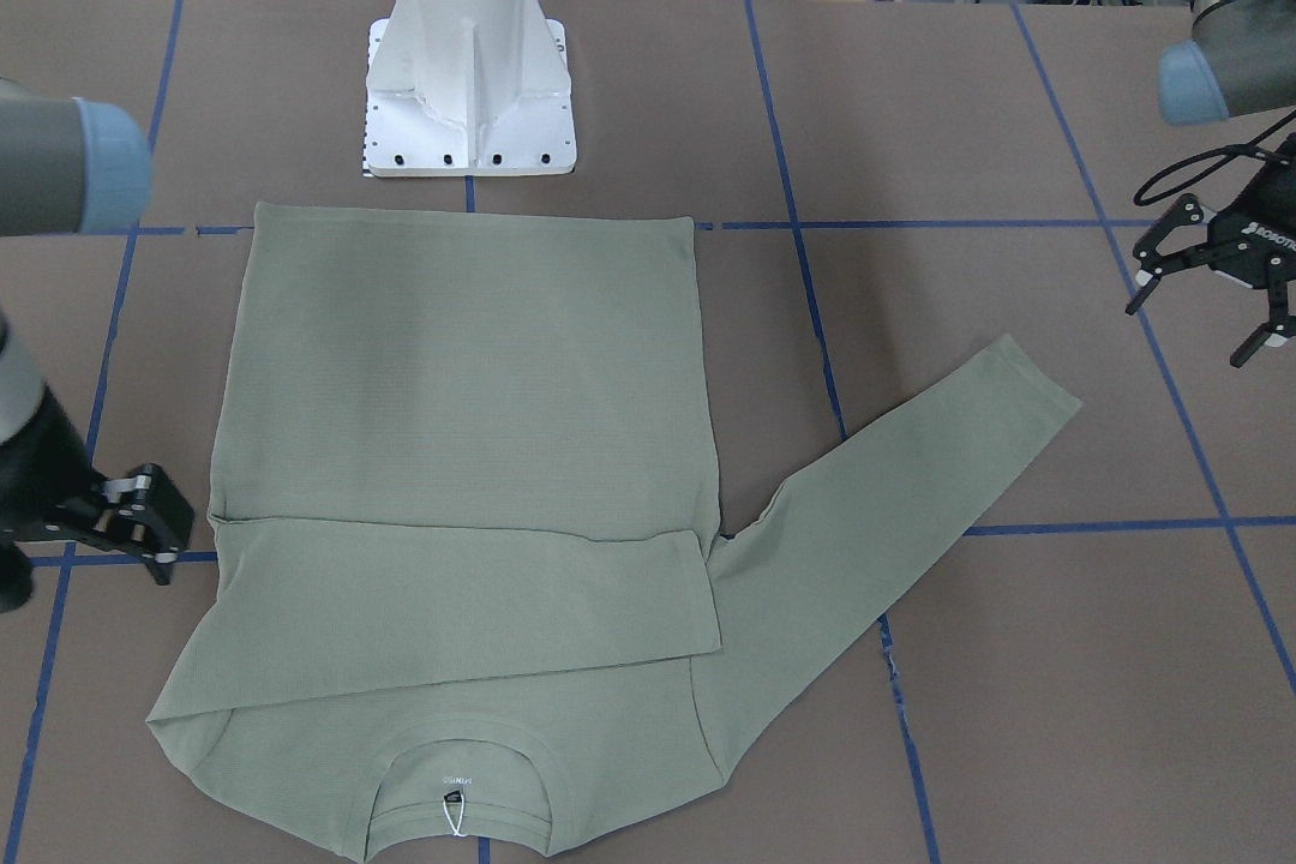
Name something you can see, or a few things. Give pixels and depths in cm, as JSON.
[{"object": "green long-sleeve shirt", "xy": [481, 595], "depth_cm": 80.8}]
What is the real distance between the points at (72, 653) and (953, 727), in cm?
83.0
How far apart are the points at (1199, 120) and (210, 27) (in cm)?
113.4
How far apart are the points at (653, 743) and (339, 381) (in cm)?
49.2
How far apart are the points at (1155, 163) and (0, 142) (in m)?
1.266
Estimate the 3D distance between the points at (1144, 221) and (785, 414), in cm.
57.8
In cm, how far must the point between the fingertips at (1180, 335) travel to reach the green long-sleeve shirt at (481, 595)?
67.4
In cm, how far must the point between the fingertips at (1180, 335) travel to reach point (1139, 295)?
5.1
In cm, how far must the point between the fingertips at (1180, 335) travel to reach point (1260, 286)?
6.8
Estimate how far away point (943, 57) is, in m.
1.157
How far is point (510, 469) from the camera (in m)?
0.868
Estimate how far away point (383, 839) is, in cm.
71.8
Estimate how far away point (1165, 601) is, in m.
0.845
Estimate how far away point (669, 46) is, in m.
1.137
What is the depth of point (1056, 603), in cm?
83.9
